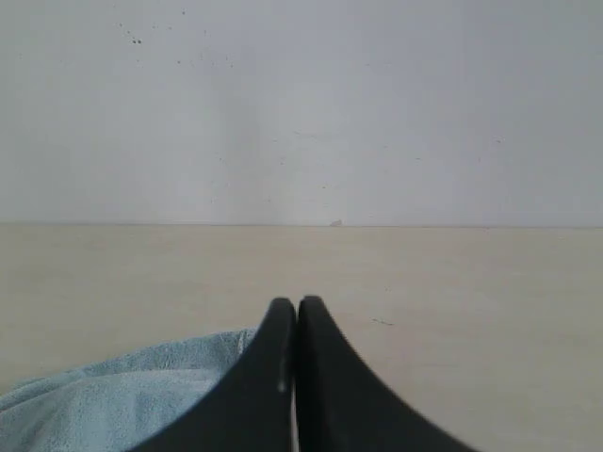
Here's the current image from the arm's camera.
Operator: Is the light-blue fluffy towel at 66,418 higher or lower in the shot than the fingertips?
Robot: lower
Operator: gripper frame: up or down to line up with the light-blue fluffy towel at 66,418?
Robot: down
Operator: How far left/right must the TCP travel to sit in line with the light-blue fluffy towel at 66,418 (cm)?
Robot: 18.9 centimetres left
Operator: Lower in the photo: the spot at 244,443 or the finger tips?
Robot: the spot at 244,443
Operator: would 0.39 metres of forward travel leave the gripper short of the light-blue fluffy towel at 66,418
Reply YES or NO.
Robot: NO
